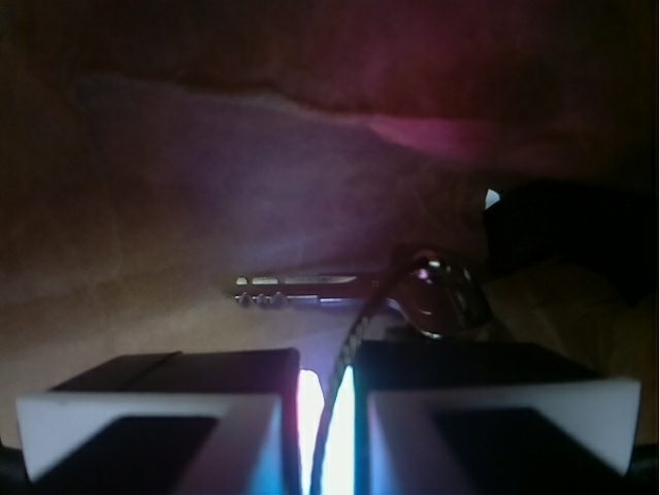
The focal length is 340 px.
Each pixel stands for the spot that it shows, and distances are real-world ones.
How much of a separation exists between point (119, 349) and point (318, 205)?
0.167 feet

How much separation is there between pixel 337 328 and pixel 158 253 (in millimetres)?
42

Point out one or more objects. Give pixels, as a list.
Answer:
- silver keys (433, 293)

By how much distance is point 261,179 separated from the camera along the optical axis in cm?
6.8

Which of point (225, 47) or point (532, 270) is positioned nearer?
point (225, 47)

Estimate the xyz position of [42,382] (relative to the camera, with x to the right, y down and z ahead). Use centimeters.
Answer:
(-5.4, 2.6, 6.3)

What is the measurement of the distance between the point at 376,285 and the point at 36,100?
0.072m

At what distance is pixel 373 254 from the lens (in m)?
0.081

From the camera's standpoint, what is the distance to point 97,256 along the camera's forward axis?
66 mm

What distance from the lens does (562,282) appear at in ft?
0.234

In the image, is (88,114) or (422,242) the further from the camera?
(422,242)

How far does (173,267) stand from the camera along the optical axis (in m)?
0.071

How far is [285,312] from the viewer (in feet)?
0.248

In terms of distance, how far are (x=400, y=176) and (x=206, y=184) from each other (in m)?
0.041

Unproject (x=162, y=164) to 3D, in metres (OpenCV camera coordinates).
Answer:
(-0.028, -0.016, 0.061)

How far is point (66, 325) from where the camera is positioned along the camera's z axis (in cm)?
6.6

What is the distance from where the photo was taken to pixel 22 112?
0.156ft
